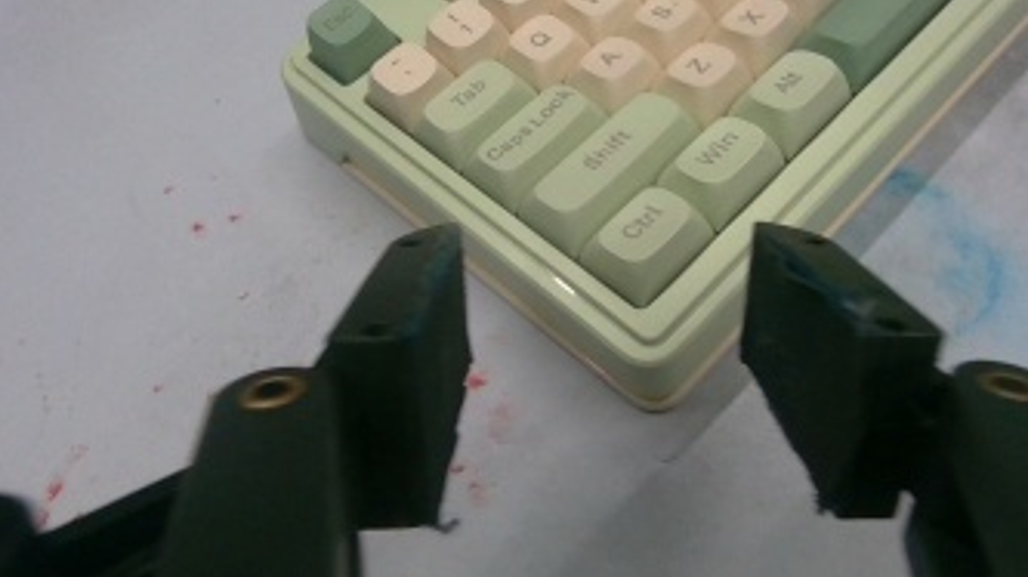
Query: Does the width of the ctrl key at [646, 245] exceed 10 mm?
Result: Yes
